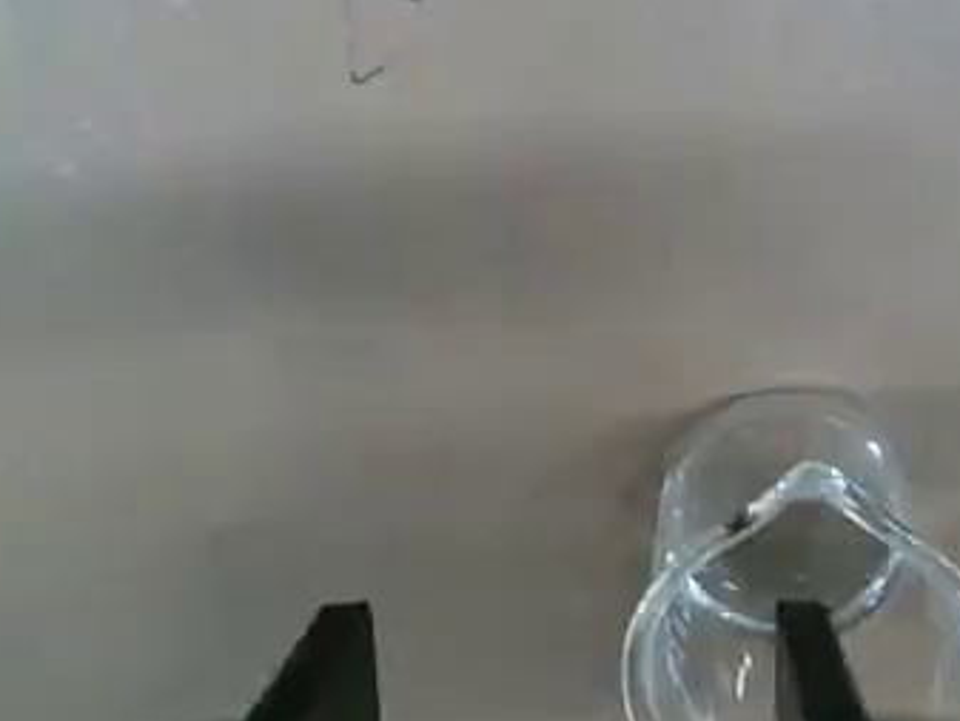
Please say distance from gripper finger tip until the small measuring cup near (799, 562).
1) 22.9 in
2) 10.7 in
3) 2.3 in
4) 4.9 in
3
